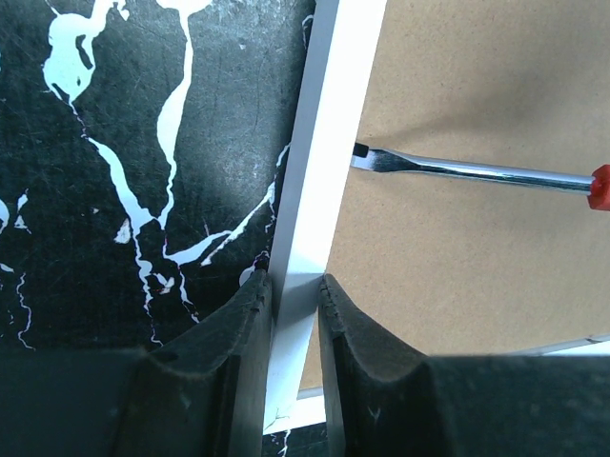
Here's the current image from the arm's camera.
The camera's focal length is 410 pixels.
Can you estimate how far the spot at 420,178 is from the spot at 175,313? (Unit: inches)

About 4.0 in.

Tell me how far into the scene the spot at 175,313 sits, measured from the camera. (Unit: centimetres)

About 14.1 cm.

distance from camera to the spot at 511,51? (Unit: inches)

About 6.0 in.

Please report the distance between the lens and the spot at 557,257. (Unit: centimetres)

About 21.3 cm.

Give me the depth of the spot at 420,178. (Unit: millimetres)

About 156 mm.

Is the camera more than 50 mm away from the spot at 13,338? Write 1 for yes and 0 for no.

1

